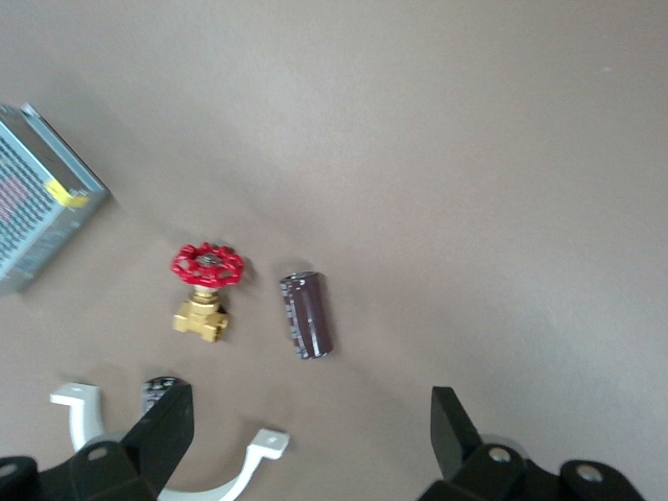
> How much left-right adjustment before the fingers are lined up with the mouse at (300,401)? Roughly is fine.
I don't see a mouse.
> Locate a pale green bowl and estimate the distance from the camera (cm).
This image doesn't seem to have a pale green bowl in it.
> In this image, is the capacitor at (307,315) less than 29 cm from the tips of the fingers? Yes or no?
yes
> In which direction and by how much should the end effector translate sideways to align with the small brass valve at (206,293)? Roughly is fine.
left by 9 cm
